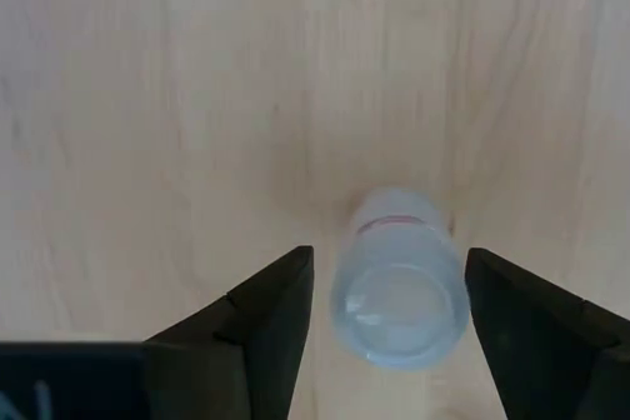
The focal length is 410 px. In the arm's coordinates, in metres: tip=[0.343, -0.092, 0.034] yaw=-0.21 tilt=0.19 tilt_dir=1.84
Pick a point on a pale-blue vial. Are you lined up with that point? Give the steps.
Pale-blue vial: at (398, 291)
Where the gripper would land: (392, 269)
Gap right in the image ≈ 0.001 m
Gap up in the image ≈ -0.001 m
Image right, in the arm's axes = (cos(yaw), sin(yaw)) = (cos(-0.21), sin(-0.21)) = (0.978, -0.208)
Image up, in the arm's axes = (-sin(yaw), cos(yaw)) = (0.208, 0.978)
Move = gap right * image right + gap up * image up = 0.001 * (0.978, -0.208) + (-0.001) * (0.208, 0.978) = (0.001, -0.001) m
Target = tip + move = (0.343, -0.092) + (0.001, -0.001) = (0.344, -0.093) m
Length of the move = sqrt(0.001^2 + (-0.001)^2) = 0.001 m
Lined up (within 0.02 m)? 0.001 < 0.02, so yes
